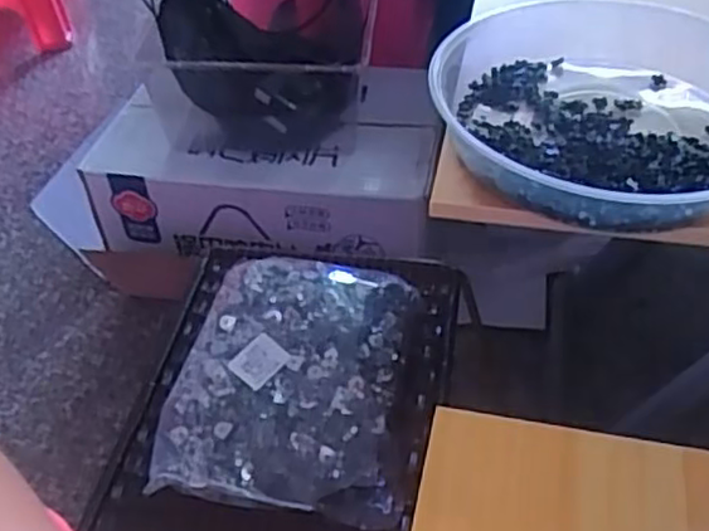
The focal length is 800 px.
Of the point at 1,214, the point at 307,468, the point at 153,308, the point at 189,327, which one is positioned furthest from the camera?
the point at 1,214

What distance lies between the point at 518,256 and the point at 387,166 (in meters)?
0.277

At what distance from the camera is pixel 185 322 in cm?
74.2

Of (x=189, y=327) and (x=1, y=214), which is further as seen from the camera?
(x=1, y=214)

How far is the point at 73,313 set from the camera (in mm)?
1250

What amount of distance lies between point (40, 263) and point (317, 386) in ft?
2.922

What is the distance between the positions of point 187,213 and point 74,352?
0.909 feet

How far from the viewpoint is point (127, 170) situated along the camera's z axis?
1.120m

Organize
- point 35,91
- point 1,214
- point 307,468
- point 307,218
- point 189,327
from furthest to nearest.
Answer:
point 35,91 > point 1,214 > point 307,218 > point 189,327 > point 307,468

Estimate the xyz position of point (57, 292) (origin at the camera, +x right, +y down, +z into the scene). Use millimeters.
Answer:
(-472, 43, 1291)

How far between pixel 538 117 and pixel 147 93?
77.4cm

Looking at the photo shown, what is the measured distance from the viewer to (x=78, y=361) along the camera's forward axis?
117.5 centimetres

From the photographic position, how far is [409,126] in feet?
3.727

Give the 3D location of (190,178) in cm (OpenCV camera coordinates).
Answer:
(-21.8, -11.7, 107.2)

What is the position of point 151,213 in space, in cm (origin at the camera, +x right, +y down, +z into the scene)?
(-28.7, -7.4, 114.5)

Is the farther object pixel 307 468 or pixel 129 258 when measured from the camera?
pixel 129 258

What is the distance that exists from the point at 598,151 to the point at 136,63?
1655 millimetres

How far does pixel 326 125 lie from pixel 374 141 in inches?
3.42

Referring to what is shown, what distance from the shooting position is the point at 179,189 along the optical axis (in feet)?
3.573

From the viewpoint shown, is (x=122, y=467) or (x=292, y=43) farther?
(x=292, y=43)

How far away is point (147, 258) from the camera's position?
3.794 feet

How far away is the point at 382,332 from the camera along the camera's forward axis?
2.109 ft

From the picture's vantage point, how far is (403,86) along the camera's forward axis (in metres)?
1.284
